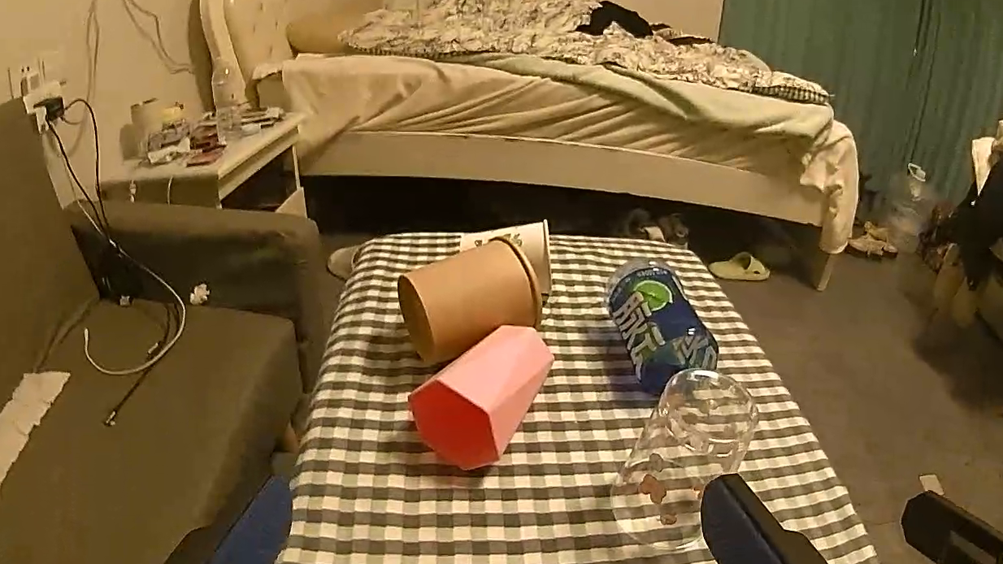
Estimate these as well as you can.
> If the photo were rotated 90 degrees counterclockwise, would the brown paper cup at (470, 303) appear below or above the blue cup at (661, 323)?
Below.
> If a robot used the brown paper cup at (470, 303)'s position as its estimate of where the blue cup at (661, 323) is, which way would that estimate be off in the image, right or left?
Left.
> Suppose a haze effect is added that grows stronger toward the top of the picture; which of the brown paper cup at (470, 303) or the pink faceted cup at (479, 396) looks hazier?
The brown paper cup.
